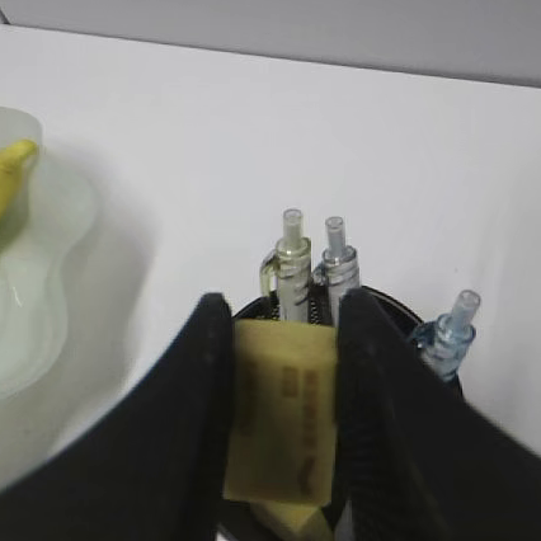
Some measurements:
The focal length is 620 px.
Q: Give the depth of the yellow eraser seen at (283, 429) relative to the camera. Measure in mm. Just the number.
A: 107
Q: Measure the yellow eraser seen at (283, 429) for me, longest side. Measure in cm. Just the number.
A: 3
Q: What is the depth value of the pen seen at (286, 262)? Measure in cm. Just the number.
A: 18
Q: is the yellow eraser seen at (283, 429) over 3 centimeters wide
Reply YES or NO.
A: NO
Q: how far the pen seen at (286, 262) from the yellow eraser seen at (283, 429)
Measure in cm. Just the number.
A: 7
